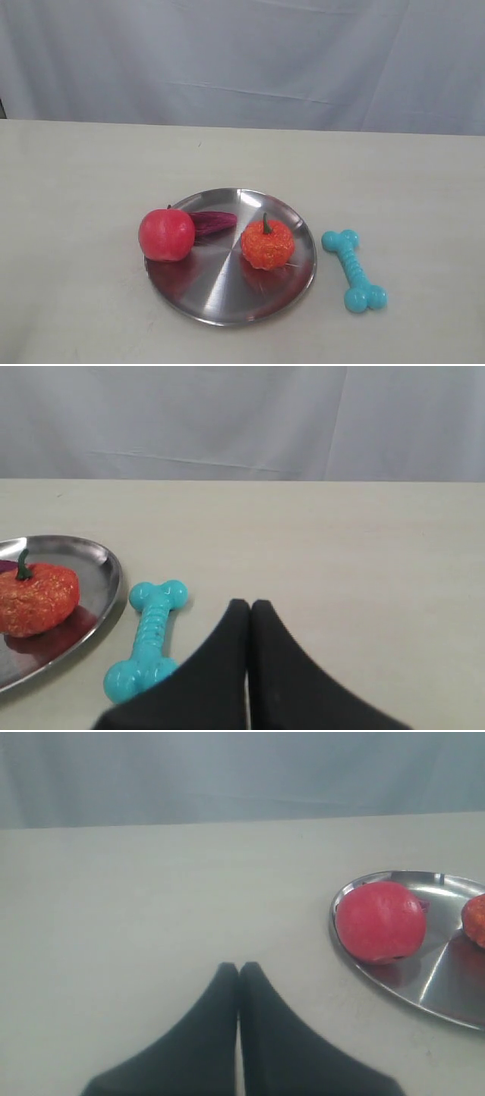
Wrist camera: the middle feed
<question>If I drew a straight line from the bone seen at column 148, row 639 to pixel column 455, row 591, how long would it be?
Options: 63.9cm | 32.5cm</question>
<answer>32.5cm</answer>
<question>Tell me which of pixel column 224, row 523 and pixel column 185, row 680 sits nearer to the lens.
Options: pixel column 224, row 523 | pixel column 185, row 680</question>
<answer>pixel column 185, row 680</answer>
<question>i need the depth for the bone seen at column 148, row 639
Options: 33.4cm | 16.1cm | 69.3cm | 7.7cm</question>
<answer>33.4cm</answer>
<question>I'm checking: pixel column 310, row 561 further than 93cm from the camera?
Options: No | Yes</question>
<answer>No</answer>
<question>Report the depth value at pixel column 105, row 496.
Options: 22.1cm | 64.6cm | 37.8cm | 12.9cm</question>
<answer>64.6cm</answer>
